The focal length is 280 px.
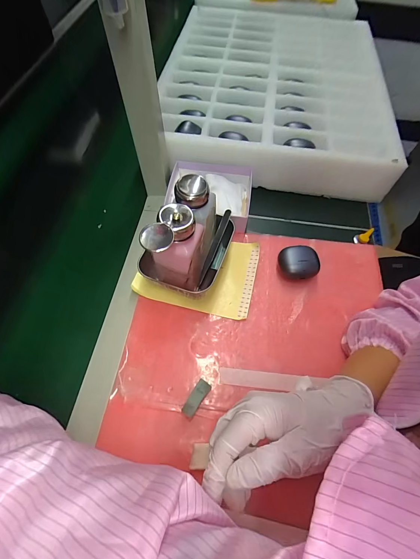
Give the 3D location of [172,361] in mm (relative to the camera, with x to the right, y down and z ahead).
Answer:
(-47, 102, 349)

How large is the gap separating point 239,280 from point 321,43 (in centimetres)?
57.3

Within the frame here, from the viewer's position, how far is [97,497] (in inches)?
6.28

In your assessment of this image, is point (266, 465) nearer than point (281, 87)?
Yes

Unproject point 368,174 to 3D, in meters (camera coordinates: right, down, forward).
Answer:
(0.256, -0.170, 0.454)

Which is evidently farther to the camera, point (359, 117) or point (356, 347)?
point (359, 117)

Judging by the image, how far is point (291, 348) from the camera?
0.36 m

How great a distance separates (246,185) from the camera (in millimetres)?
494

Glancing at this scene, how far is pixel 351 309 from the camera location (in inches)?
15.41

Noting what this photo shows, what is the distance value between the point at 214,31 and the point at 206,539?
81.8 centimetres

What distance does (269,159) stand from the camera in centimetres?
45.3

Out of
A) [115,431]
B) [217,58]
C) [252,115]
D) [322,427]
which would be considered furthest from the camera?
[217,58]

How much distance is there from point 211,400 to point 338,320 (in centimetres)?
19.9

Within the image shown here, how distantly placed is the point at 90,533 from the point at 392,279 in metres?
0.69

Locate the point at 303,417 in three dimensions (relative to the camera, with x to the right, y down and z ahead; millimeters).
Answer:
(71, 104, 212)

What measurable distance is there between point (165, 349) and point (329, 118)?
50.7 centimetres

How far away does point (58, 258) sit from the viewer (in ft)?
2.35

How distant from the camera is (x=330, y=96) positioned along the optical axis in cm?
53.9

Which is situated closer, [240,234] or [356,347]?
[356,347]

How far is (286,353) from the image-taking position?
14.08 inches

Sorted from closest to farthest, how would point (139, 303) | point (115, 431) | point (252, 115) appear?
point (115, 431), point (139, 303), point (252, 115)

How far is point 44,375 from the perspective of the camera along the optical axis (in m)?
0.77

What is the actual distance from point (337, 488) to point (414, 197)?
1.59 meters
